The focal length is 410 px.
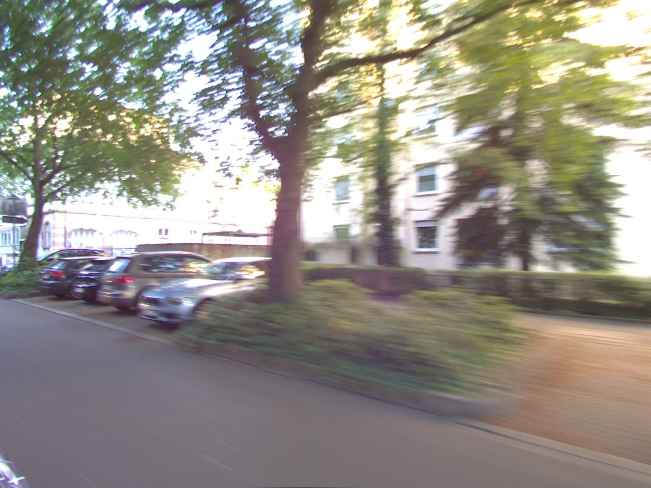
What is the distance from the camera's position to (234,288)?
28.7 feet

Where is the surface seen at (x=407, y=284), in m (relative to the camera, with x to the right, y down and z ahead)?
(2.38, 1.17, 12.08)

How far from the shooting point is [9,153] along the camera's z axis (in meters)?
18.3

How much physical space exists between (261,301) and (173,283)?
2288 millimetres

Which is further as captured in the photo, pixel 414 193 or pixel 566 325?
pixel 414 193

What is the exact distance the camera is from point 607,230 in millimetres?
13680

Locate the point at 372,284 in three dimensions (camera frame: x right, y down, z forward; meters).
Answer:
(1.45, 1.22, 12.69)

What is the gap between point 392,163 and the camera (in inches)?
559

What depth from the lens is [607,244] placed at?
12.6m

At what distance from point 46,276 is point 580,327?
15.0 meters

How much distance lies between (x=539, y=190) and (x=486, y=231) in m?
1.83

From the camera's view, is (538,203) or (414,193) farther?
(414,193)

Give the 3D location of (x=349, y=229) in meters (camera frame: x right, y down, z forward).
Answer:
(0.84, -0.49, 14.36)

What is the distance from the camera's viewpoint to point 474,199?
42.1ft

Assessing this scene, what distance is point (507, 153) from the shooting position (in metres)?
12.6

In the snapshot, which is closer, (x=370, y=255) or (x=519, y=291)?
(x=519, y=291)

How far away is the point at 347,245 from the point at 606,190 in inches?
288

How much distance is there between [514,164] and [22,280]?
1678 cm

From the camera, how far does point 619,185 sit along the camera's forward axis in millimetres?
11495

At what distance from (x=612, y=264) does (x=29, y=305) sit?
16772 mm

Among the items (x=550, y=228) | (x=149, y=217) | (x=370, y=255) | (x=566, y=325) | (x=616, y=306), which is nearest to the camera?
(x=566, y=325)

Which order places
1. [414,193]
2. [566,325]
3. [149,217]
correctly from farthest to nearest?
[149,217] → [414,193] → [566,325]

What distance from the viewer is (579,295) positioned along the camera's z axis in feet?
32.0
